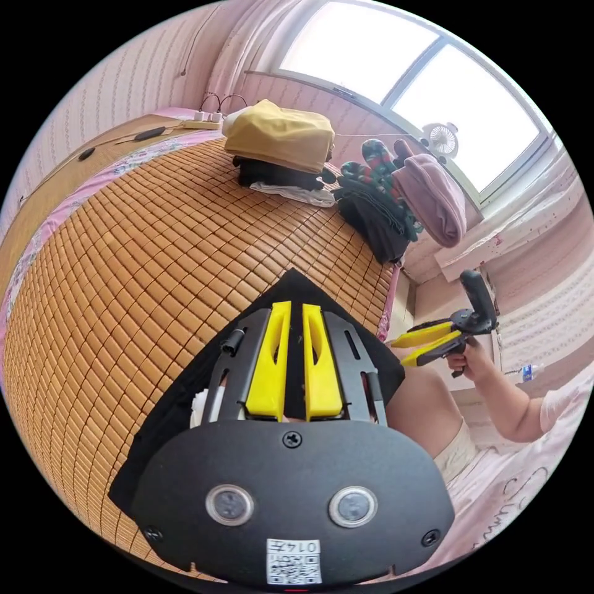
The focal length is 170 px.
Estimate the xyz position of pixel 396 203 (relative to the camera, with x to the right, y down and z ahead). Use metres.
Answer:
(0.314, -0.318, 0.456)

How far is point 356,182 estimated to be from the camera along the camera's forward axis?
1.546 feet

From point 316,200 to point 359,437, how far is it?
59.0cm

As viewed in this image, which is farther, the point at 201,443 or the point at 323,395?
the point at 323,395

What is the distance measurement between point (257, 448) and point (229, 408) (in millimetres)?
22

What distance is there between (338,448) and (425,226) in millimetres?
593

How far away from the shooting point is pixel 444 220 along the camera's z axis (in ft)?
1.171

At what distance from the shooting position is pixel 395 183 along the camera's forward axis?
1.303ft

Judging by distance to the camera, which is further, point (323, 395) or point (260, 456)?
point (323, 395)

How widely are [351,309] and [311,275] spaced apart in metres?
0.127

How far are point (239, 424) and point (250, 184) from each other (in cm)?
56.4

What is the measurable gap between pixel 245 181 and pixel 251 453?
0.575 m

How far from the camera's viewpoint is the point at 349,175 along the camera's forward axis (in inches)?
18.78

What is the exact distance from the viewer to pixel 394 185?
427 mm

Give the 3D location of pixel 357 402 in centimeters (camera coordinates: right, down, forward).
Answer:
(2.4, 4.1, 6.1)

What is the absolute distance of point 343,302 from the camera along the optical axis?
1.326 ft

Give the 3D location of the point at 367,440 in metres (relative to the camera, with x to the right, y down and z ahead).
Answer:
(0.022, 0.045, 0.043)

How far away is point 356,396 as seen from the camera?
0.064m

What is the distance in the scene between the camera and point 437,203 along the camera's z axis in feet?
1.134

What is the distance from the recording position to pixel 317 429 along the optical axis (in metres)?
0.048
